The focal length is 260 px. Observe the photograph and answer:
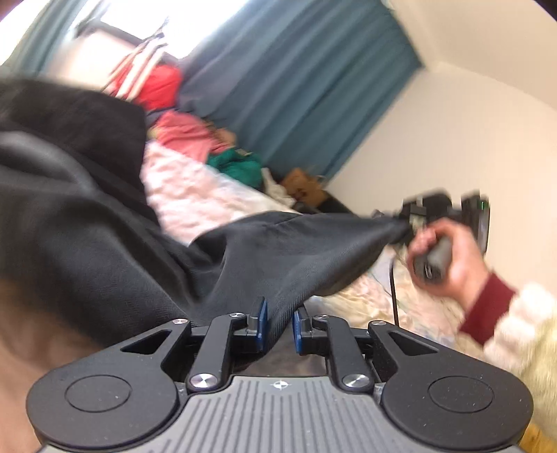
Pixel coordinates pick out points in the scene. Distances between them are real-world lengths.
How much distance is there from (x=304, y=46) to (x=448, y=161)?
132.5 cm

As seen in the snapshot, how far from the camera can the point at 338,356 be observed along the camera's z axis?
0.073m

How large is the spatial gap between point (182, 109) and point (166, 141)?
0.973 feet

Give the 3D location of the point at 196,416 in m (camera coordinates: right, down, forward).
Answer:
(-0.019, 0.038, 0.047)

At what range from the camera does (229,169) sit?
4.348ft

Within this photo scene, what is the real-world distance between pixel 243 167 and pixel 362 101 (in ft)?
4.502

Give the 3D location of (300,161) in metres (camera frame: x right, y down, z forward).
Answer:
(0.167, -0.673, 2.057)

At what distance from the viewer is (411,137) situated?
6.059 ft

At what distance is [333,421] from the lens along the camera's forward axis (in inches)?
1.85

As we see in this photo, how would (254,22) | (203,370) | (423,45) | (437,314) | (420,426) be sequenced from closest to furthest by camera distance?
(420,426)
(203,370)
(437,314)
(254,22)
(423,45)

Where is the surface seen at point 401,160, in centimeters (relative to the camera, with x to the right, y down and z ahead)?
(97.0, -67.7, 188.1)

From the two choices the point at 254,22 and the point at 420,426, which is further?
the point at 254,22

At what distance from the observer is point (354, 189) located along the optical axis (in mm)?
2158

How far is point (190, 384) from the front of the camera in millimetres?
59

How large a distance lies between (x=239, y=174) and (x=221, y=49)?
831 millimetres

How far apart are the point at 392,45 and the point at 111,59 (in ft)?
7.256

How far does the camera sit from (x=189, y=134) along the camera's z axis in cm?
128.3

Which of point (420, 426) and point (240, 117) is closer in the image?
point (420, 426)

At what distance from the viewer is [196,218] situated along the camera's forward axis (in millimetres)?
447

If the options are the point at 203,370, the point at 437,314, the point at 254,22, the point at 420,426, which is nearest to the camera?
the point at 420,426

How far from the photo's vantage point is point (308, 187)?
1924 millimetres

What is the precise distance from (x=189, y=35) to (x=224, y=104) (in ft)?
1.810

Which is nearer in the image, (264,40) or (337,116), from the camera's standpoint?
(264,40)
